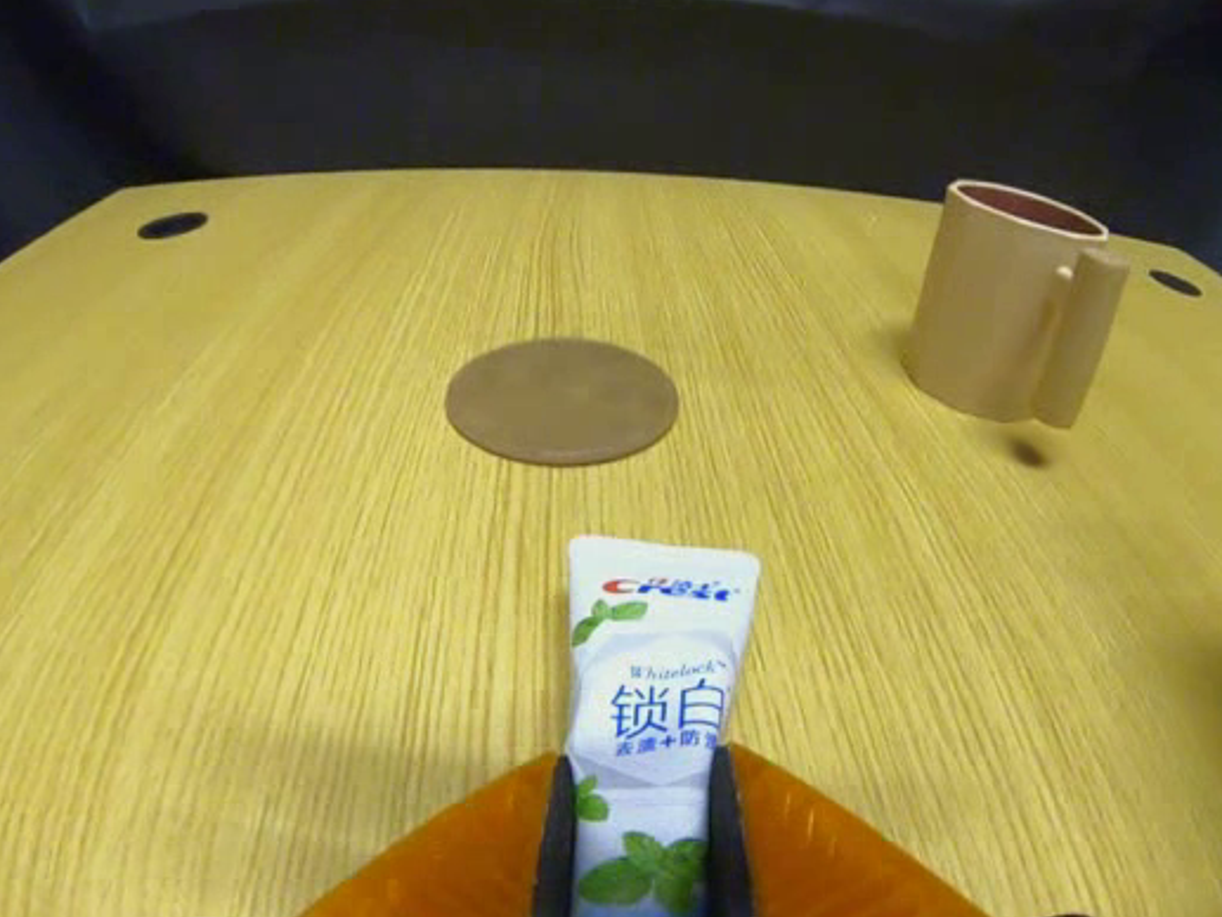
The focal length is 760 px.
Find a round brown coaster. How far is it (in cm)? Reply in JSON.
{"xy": [554, 400], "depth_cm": 28.6}
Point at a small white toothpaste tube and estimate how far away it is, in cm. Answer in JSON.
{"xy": [660, 594], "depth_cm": 16.6}
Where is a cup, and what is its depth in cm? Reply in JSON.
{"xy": [1027, 275], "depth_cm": 25.8}
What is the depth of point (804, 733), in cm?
17.7
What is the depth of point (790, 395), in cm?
30.7
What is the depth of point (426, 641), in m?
0.191
